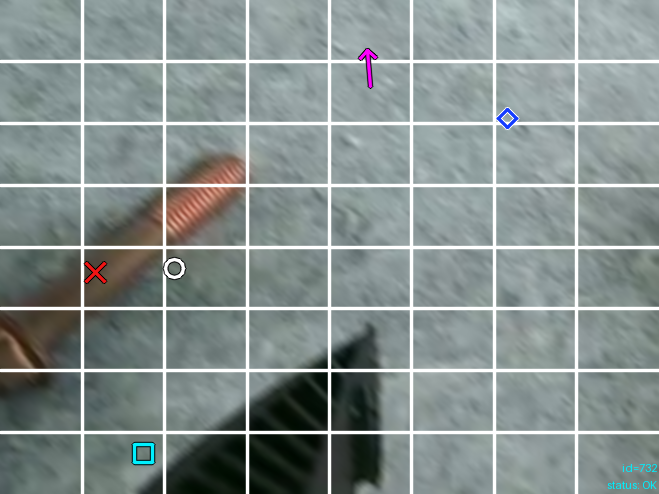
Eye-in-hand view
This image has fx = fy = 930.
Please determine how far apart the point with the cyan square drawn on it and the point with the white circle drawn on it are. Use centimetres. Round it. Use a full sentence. The segment joining the point with the cyan square drawn on it and the point with the white circle drawn on it has a length of 4 cm.
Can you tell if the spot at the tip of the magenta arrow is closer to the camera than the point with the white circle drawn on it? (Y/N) N
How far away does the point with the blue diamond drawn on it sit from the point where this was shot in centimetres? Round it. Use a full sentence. The point with the blue diamond drawn on it lies at roughly 26 cm from the camera.
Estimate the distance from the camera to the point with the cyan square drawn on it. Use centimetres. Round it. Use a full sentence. The distance between the lens and the point with the cyan square drawn on it is 20 cm.
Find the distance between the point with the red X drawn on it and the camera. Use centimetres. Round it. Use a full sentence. The distance from the camera to the point with the red X drawn on it comes out to 20 cm.
